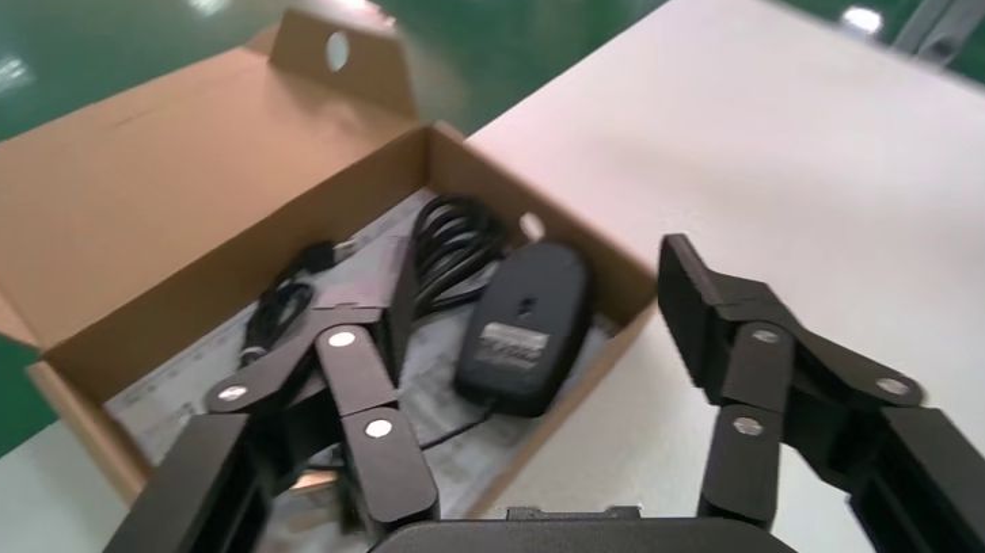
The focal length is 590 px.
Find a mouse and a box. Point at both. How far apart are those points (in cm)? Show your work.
Mouse: at (527, 323), depth ≈ 30.2 cm
Box: at (124, 208), depth ≈ 31.5 cm
Gap across the image ≈ 22.4 cm
Depth gap = 31.5 - 30.2 = 1.3 cm
Distance = √(gap across the image² + depth gap²) = √(22.4² + 1.3²) = 22.4 cm
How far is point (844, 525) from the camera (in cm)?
29.0
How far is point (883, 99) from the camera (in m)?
0.567
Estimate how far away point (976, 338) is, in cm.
38.0
